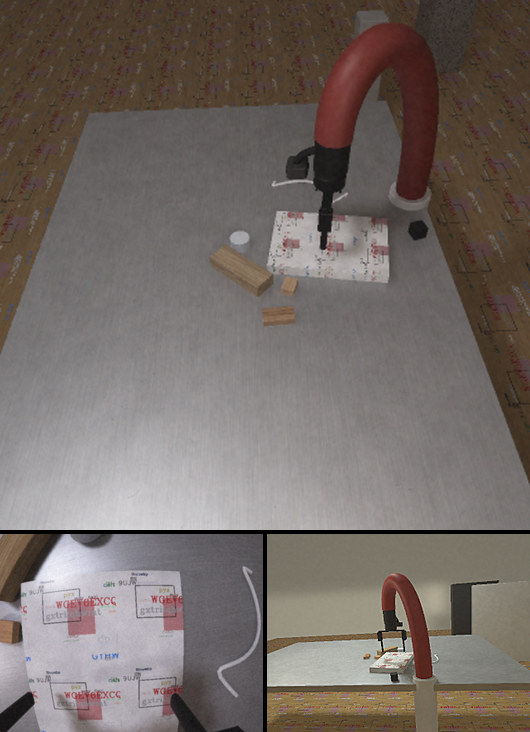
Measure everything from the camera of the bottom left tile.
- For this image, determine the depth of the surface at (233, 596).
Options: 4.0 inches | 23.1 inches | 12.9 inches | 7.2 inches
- 7.2 inches
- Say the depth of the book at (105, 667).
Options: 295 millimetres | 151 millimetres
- 151 millimetres
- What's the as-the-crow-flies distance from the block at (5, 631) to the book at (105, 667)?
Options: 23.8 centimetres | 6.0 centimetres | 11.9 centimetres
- 11.9 centimetres
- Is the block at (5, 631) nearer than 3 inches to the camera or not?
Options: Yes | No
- No
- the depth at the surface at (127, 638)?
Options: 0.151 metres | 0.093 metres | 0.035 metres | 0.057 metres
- 0.151 metres
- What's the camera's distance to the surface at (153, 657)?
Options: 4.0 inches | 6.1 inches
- 6.1 inches
